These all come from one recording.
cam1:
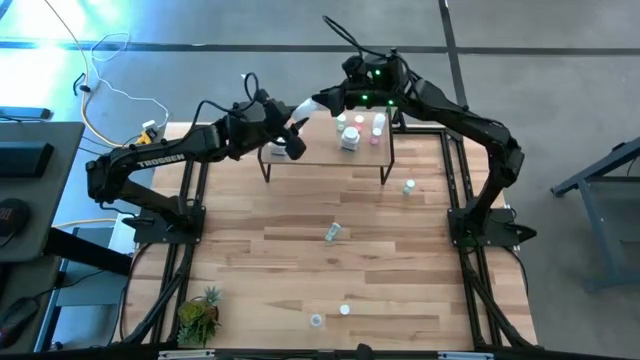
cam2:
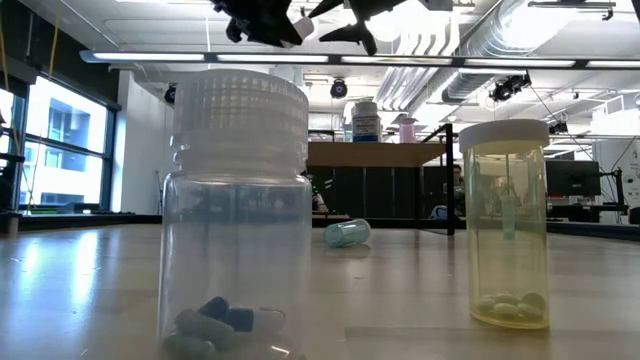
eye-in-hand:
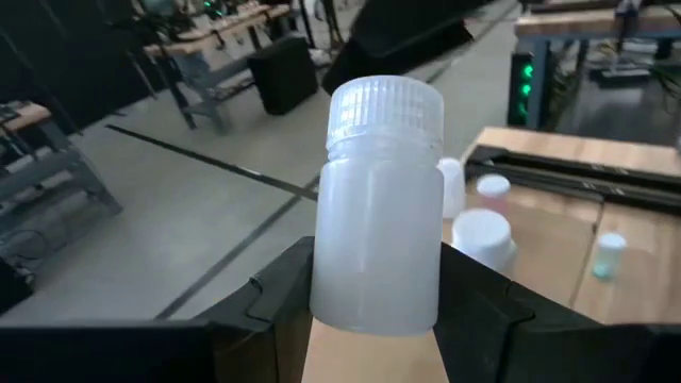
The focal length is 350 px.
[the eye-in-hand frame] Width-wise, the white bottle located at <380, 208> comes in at 3.3 centimetres.
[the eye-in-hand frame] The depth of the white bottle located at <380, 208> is 8.4 centimetres.
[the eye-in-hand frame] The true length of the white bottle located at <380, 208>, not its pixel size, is 6.4 centimetres.
